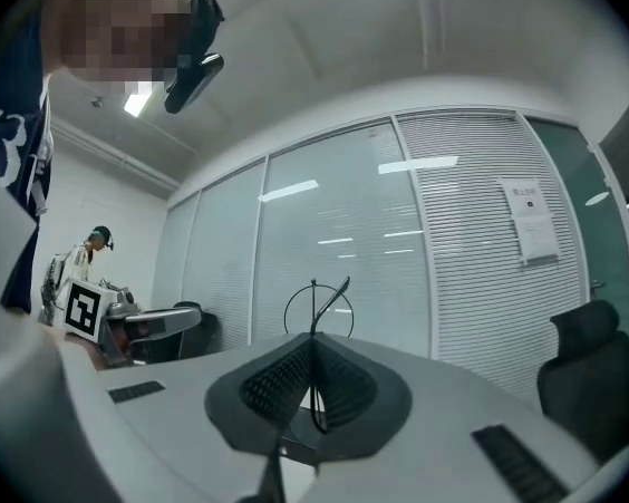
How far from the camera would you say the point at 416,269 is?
762 mm

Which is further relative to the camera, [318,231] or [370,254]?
[318,231]

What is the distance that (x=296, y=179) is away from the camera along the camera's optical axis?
1.196 m

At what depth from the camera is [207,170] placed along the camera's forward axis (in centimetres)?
185.3

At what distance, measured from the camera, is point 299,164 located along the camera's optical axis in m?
1.219

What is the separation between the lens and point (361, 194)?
961 mm

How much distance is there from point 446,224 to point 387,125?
82.3cm

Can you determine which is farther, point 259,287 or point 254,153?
point 254,153

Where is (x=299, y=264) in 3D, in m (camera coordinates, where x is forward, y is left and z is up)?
(1.025, 0.092, -0.082)

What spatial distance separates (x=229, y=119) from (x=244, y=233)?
82.93 inches

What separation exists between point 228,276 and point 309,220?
787 mm

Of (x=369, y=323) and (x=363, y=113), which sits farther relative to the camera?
(x=363, y=113)

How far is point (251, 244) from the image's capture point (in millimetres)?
1212

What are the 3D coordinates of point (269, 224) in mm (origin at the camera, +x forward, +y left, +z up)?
(1192, 328, 195)

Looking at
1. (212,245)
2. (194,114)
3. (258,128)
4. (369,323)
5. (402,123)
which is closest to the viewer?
(369,323)

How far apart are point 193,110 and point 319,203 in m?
2.678

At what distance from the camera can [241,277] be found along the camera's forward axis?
118.6 centimetres

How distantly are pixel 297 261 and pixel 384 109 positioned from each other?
132.1cm

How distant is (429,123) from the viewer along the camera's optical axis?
0.865 meters

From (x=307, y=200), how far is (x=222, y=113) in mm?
2263

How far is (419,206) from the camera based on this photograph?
0.800 metres

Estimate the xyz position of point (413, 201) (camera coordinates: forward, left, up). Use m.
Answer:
(0.831, -0.541, 0.275)

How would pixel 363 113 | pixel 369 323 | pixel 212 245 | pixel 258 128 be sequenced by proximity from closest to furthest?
pixel 369 323 < pixel 363 113 < pixel 212 245 < pixel 258 128
